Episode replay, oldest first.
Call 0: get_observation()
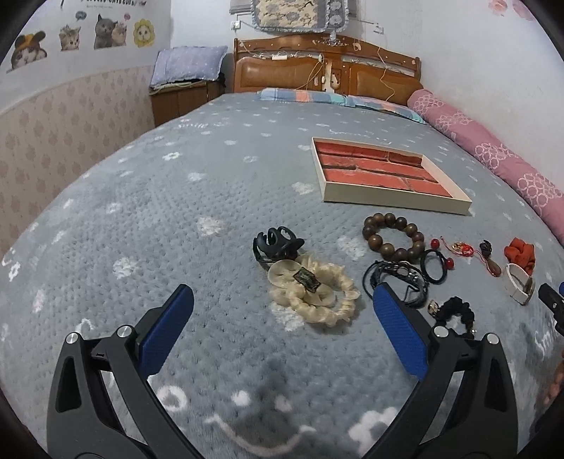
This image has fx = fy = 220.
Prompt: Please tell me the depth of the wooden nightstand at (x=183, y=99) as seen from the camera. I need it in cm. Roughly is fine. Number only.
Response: 149

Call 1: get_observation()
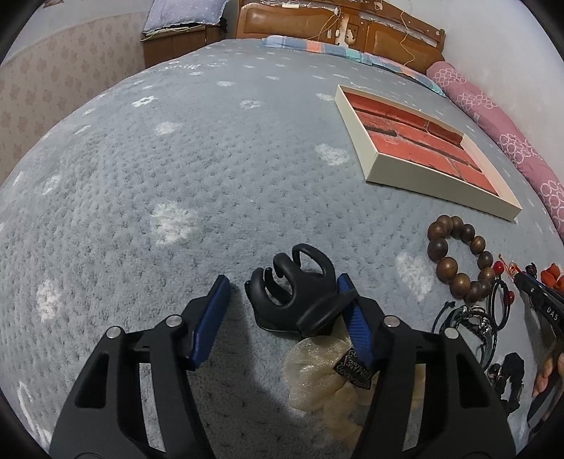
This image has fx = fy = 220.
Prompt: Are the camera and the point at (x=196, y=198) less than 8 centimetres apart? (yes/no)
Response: no

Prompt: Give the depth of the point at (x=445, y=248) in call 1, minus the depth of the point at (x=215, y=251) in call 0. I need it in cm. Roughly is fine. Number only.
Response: -10

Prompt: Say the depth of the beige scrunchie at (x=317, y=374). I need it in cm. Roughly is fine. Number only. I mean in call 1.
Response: 8

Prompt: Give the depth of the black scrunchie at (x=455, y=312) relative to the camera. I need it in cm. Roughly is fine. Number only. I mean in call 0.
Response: 17

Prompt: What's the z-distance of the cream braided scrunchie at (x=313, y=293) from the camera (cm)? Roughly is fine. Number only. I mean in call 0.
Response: 20

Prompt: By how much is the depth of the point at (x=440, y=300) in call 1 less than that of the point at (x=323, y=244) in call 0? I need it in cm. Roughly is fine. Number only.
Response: 14

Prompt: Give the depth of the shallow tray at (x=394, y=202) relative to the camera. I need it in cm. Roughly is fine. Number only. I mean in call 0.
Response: 33

